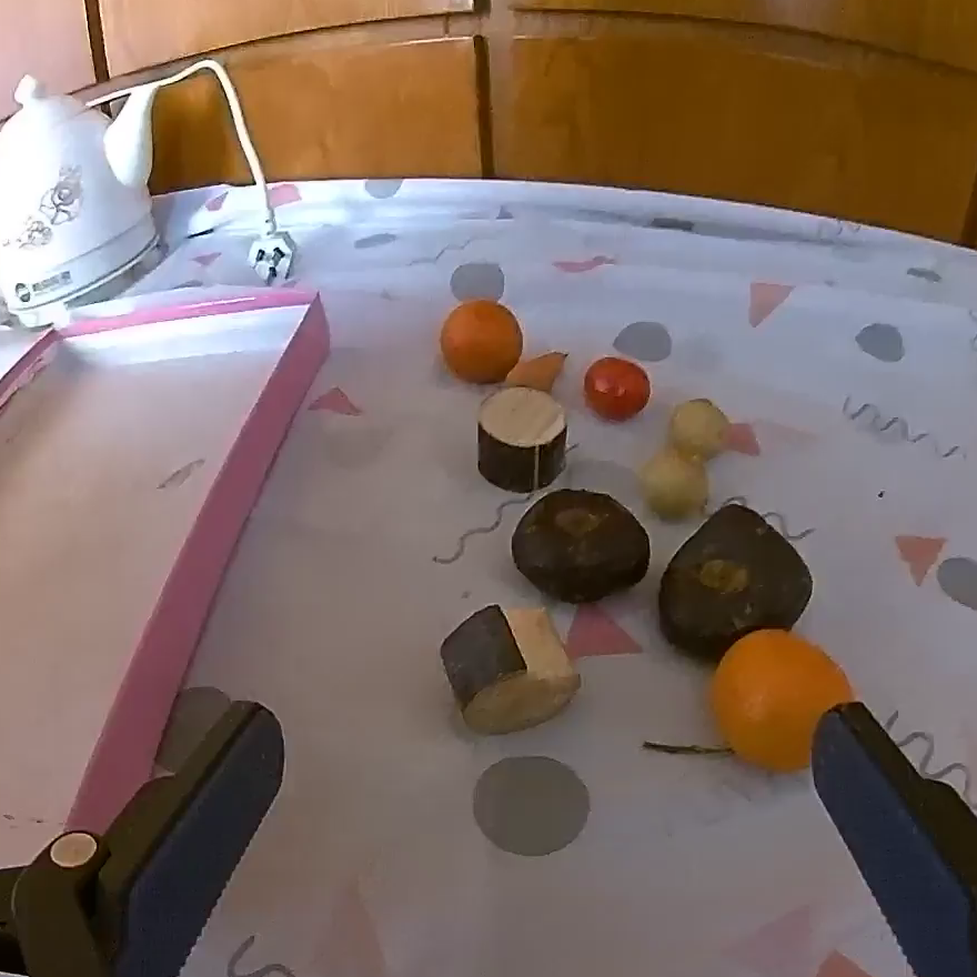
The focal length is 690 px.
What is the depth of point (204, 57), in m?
0.439
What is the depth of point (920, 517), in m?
0.257
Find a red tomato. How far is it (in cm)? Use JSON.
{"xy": [615, 388], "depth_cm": 29.4}
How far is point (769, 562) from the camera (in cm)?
20.3
